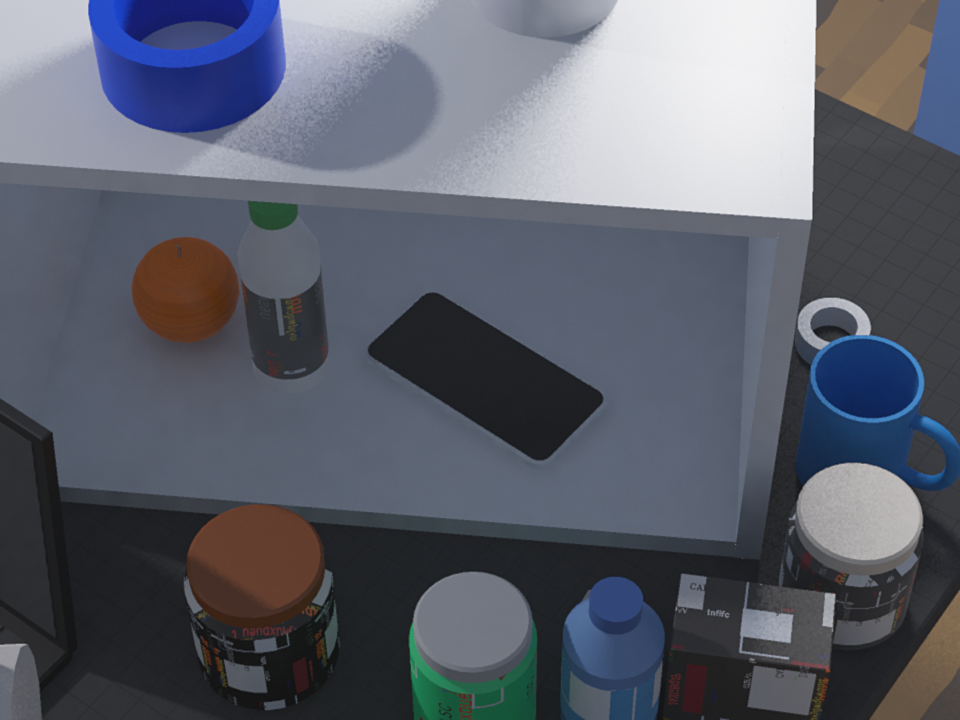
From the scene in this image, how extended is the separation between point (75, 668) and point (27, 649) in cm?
23.5

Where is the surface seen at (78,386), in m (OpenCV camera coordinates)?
(-0.265, 0.018, 1.488)

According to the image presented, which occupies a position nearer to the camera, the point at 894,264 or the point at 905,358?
the point at 905,358

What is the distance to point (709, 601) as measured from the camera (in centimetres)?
128.9

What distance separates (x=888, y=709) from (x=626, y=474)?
31.06 inches

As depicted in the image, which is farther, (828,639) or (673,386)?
(673,386)

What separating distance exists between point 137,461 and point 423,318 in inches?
8.45

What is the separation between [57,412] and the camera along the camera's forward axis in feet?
4.836

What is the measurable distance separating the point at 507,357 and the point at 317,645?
266 mm

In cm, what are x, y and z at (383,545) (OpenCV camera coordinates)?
(-6.1, 11.7, 142.4)

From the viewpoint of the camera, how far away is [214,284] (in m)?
1.471

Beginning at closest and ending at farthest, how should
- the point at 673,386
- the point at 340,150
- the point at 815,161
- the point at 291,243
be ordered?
1. the point at 340,150
2. the point at 291,243
3. the point at 673,386
4. the point at 815,161

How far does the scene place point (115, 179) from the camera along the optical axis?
120.8 cm

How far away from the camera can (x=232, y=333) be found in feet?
4.973

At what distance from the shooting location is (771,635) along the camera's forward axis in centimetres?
127.4

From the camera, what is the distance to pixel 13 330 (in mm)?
1407

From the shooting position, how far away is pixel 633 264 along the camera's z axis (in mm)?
1552
